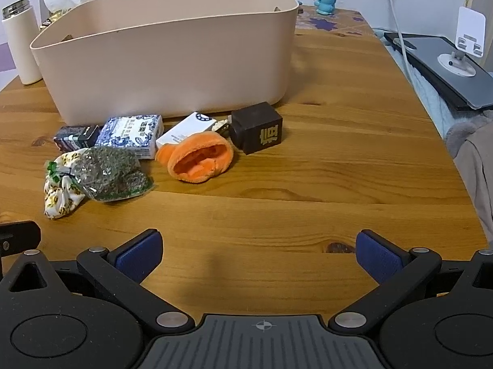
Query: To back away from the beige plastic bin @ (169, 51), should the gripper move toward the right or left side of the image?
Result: right
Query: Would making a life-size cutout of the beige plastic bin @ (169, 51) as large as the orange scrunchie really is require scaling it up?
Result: no
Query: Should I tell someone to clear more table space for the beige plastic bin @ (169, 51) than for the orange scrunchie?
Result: yes
